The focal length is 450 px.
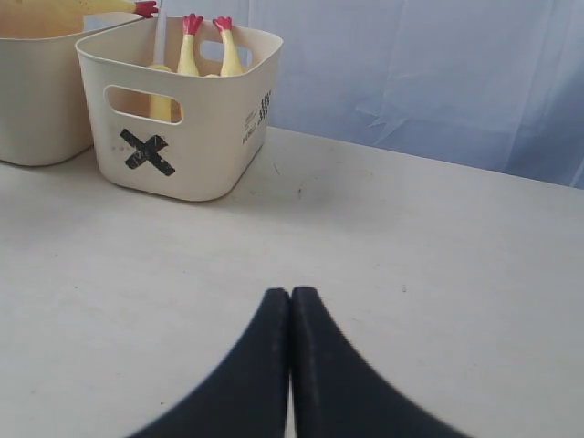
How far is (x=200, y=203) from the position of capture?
487 millimetres

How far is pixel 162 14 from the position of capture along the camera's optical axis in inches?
23.21

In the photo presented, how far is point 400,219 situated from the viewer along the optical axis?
1.690ft

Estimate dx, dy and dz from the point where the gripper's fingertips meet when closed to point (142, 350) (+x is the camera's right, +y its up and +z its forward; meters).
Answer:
(-0.104, -0.075, 0.199)

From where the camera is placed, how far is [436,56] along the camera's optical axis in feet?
2.322

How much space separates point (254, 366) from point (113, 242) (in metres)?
0.371

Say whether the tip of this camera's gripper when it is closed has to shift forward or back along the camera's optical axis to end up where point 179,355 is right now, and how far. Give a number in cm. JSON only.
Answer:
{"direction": "forward", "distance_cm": 20.0}

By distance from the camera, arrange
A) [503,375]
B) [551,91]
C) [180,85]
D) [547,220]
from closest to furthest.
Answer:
[503,375] → [180,85] → [547,220] → [551,91]

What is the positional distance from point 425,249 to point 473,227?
89 millimetres

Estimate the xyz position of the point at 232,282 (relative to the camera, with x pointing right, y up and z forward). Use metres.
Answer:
(-0.051, -0.072, 0.390)

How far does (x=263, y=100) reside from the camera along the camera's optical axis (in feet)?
1.760

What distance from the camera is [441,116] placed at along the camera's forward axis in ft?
2.461

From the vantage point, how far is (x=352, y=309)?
0.381m

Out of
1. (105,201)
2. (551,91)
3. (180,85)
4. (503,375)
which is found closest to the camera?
(503,375)

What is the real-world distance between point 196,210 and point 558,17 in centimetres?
57.6

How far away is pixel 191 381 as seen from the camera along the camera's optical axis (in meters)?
0.304

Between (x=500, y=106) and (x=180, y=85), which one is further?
(x=500, y=106)

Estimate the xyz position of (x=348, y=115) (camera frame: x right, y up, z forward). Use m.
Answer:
(0.101, 0.148, 0.790)

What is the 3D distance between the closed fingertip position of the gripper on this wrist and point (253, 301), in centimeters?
26.1

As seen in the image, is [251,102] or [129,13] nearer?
[251,102]

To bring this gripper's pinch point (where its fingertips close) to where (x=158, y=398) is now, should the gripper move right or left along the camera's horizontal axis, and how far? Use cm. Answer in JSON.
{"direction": "left", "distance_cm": 8.4}

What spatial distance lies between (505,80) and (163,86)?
540 millimetres

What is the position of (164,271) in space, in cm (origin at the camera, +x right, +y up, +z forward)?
(-10.9, -6.2, 39.0)

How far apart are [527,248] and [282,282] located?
0.287 m

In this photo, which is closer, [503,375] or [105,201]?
[503,375]

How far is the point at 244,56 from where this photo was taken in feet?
2.039

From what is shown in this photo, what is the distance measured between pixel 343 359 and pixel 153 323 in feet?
0.958
